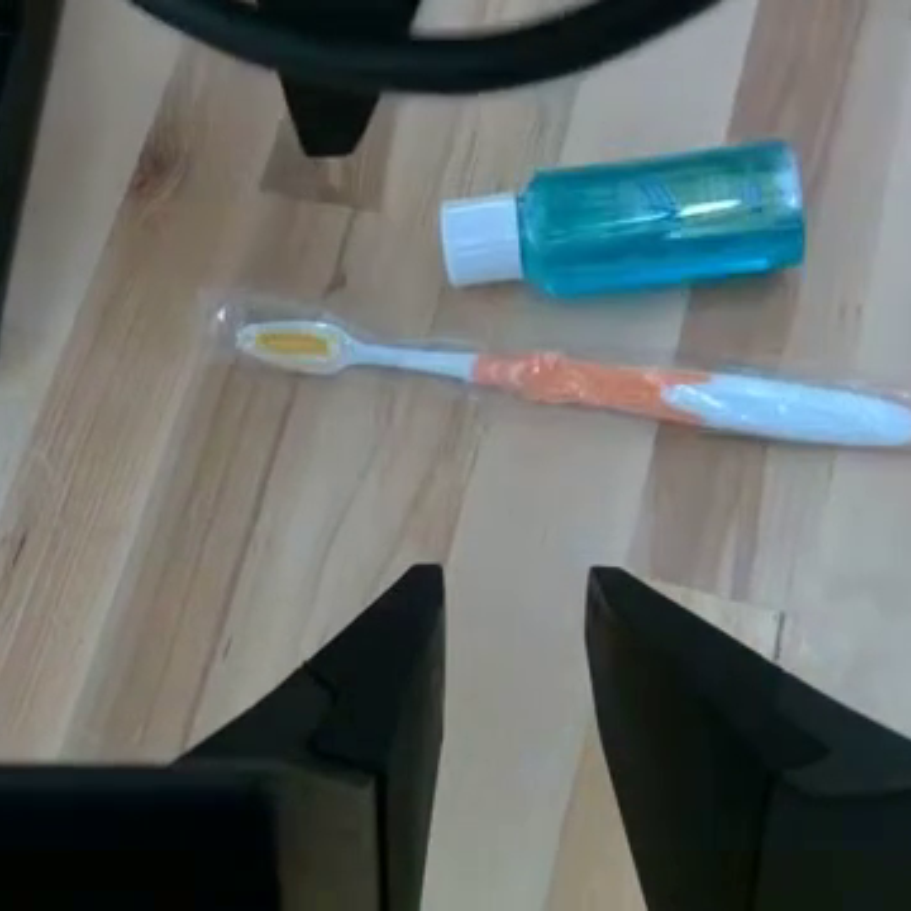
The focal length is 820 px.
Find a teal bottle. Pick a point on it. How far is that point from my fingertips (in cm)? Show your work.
Where the fingertips would meet: at (519, 599), depth: about 10.9 cm
Teal bottle: at (681, 218), depth: about 20.5 cm
Ahead = object depth - fingertip depth = 20.5 - 10.9 = 9.6 cm
Right of the fingertips: about 5.0 cm
Down from the fingertips: about -7.9 cm
Distance = sqrt(ahead^2 + right^2 + down^2) = sqrt(9.6^2 + 5.0^2 + (-7.9)^2) = 13.4 cm
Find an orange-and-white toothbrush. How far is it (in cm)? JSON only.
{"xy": [737, 403], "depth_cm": 20.1}
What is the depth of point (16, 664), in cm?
22.5
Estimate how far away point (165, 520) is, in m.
0.228
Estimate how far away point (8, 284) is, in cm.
25.6
